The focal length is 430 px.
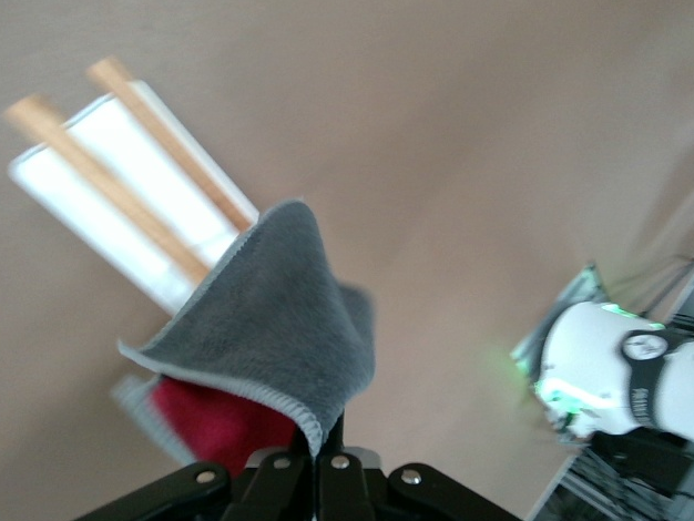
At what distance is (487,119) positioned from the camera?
489mm

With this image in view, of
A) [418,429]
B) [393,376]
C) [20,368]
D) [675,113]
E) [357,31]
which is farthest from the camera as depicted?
[675,113]

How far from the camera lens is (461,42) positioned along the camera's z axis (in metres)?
0.455

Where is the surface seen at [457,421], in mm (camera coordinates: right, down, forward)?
(141, 206, 544)

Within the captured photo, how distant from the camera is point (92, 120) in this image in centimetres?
30.4

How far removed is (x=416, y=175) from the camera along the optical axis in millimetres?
452

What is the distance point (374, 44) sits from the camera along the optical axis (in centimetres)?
40.6

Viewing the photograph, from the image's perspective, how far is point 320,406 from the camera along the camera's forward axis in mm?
139

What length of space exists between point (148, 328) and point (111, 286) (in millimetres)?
44

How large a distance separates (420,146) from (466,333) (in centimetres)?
23.2

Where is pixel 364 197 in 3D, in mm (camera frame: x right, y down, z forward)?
(17, -62, 426)

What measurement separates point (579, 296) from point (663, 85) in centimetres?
34.9

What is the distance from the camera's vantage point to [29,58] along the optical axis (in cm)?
28.4

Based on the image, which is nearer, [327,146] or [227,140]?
[227,140]

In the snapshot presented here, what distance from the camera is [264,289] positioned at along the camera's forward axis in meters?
0.180

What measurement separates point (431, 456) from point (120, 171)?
0.468 metres

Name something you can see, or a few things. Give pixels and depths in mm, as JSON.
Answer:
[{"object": "cloth", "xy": [273, 329], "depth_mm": 165}, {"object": "rods", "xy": [113, 191], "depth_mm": 318}]

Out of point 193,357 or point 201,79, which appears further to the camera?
point 201,79
